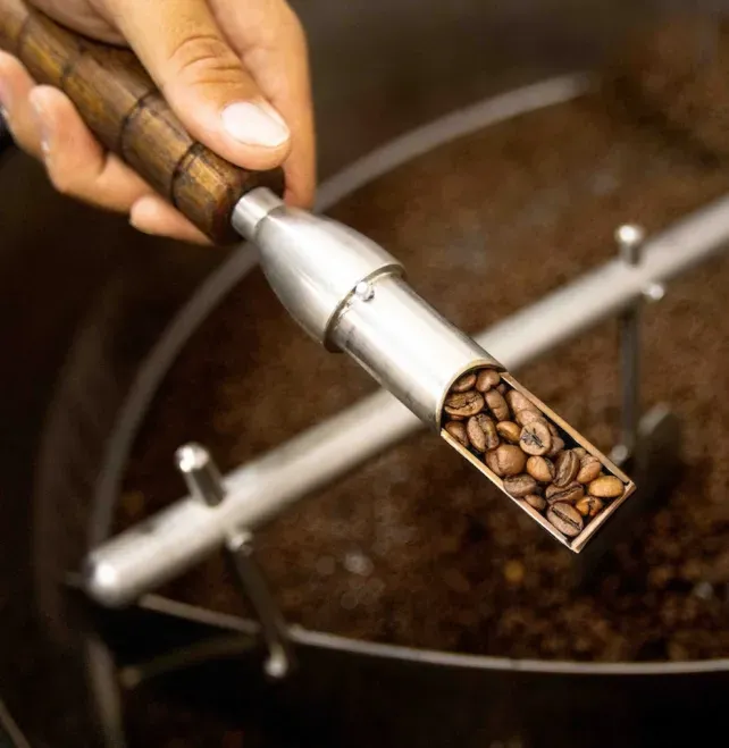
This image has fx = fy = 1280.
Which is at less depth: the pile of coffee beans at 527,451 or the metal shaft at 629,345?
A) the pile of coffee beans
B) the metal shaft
A
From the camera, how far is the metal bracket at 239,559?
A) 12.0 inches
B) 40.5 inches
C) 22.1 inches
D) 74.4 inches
C
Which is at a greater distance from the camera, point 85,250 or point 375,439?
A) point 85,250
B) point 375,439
A
